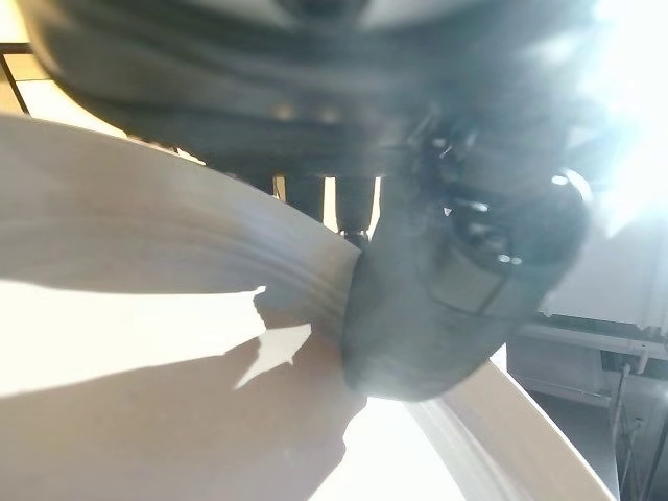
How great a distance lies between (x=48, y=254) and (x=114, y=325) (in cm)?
2.7

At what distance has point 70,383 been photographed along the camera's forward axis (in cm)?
7.3

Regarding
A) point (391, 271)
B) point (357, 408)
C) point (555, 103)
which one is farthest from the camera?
point (357, 408)

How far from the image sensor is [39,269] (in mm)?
86

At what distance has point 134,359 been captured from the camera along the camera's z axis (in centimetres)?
8.6

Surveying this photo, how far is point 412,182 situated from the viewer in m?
0.064

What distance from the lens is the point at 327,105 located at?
2.45 inches

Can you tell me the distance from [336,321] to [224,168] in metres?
0.059

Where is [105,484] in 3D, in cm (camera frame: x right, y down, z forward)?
(-4.7, 4.3, 6.2)

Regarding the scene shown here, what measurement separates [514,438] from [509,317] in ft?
0.188

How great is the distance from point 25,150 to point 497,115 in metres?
0.110

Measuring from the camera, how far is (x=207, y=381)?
92 mm

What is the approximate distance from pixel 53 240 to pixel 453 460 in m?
0.137

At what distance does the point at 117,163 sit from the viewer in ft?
0.304

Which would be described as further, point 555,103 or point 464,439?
point 464,439

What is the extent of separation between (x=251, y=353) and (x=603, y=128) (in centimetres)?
10.5

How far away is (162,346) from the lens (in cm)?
9.3

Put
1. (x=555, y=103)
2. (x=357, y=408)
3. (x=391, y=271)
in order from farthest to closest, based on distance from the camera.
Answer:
(x=357, y=408)
(x=391, y=271)
(x=555, y=103)

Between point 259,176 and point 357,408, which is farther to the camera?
point 357,408

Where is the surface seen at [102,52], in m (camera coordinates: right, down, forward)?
(-0.039, -0.033, 0.050)

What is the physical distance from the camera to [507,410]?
3.88 inches

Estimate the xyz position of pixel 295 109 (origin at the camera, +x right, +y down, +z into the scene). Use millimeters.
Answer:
(-10, -30, 62)

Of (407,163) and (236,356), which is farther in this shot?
(236,356)
